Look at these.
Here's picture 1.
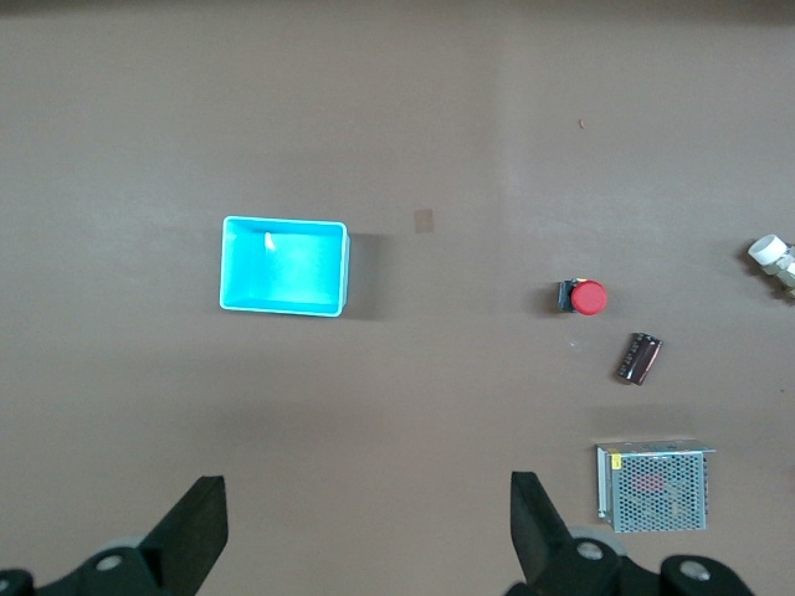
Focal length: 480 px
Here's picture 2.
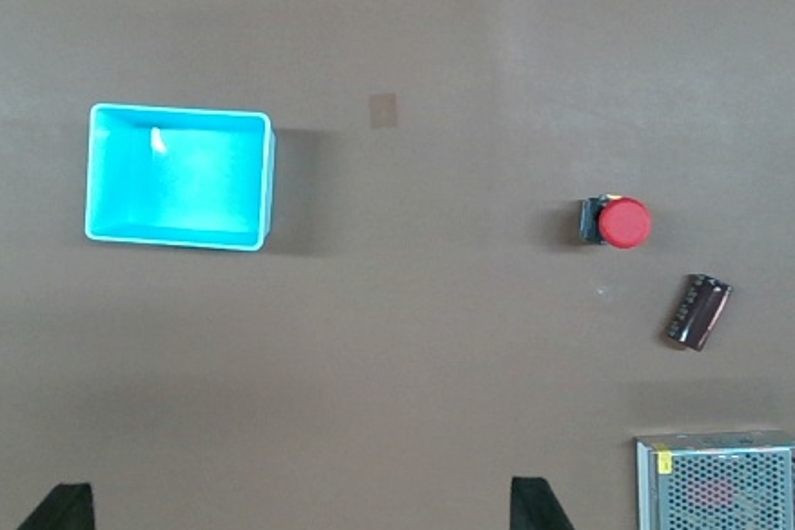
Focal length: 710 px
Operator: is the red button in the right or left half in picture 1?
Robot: Right.
